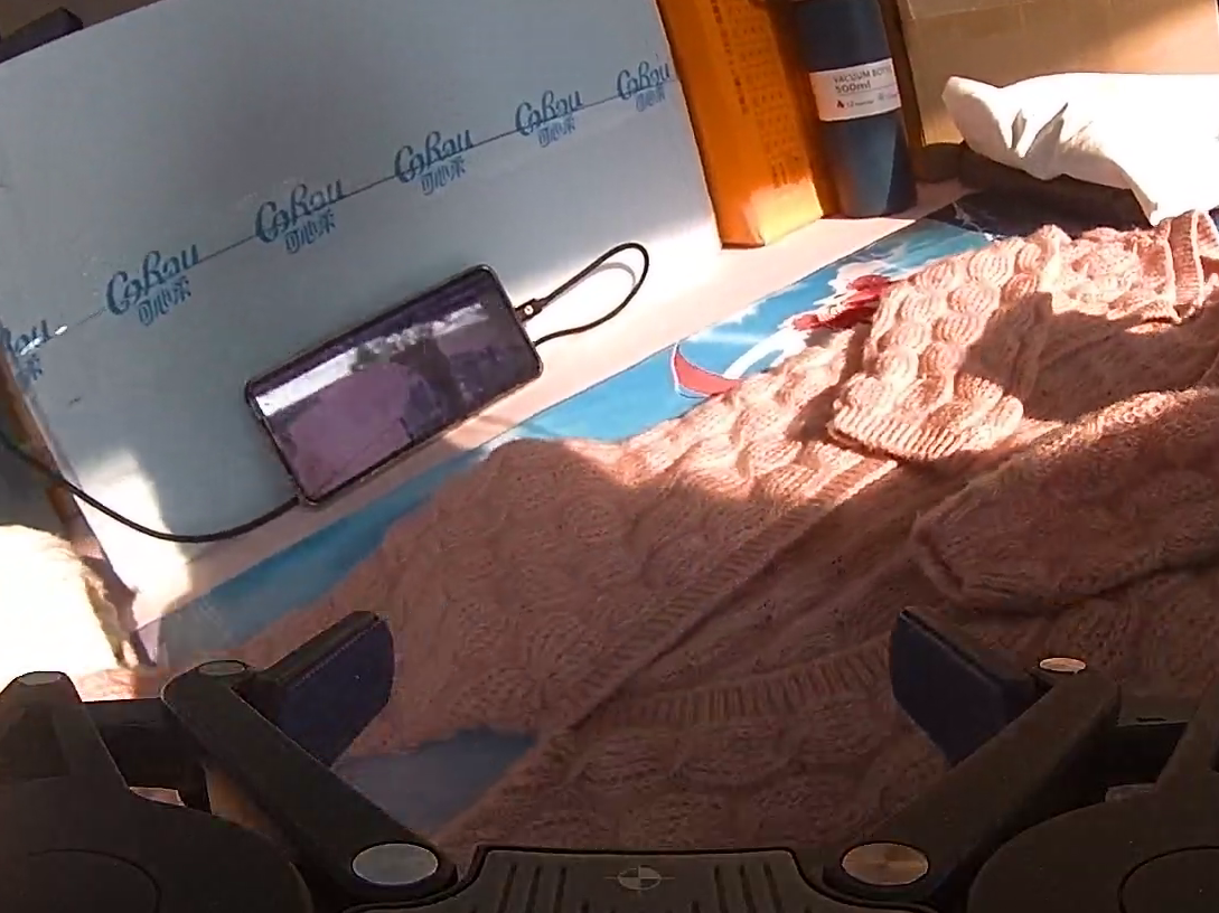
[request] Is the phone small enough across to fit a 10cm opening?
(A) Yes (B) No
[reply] (A) Yes
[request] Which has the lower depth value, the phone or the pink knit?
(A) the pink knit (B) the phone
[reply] (A) the pink knit
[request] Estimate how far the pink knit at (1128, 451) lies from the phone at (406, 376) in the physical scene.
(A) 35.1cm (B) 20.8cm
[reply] (A) 35.1cm
